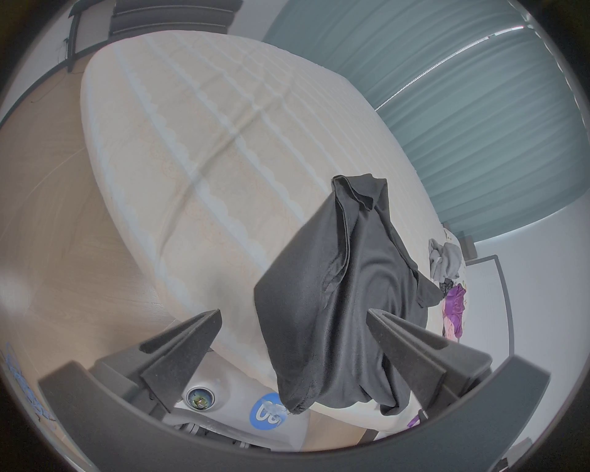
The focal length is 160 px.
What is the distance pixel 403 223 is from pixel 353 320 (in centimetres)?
35.1

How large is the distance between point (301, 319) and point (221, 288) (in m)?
0.083

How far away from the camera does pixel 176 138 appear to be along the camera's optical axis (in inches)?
5.27

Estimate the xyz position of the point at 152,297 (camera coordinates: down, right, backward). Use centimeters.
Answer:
(5.7, -13.1, -11.0)

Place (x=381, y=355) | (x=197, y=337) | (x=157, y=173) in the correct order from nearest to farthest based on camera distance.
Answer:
(x=197, y=337) → (x=157, y=173) → (x=381, y=355)

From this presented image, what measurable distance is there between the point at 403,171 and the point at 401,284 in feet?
2.006

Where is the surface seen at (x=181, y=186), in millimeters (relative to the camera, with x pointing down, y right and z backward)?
(-47, -107, -129)

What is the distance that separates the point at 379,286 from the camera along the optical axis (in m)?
0.248

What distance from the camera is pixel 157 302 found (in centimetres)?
11.2

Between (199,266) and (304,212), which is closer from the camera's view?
(199,266)

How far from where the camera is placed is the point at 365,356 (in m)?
0.187

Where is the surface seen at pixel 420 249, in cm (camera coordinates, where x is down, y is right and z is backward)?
(4.8, 43.1, -45.2)

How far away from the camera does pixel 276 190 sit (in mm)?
188

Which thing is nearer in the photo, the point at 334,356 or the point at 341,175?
the point at 334,356

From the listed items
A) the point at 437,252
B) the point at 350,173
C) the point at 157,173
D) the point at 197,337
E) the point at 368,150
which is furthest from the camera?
the point at 437,252

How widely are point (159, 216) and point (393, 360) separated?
195 mm

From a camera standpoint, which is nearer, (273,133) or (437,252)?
(273,133)

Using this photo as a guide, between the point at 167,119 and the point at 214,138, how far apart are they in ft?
0.217

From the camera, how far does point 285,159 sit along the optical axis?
0.214 meters

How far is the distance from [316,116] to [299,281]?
351 millimetres

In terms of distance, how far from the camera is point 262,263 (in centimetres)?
15.4

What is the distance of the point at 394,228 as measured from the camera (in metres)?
0.332

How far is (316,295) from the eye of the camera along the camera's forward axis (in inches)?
6.55
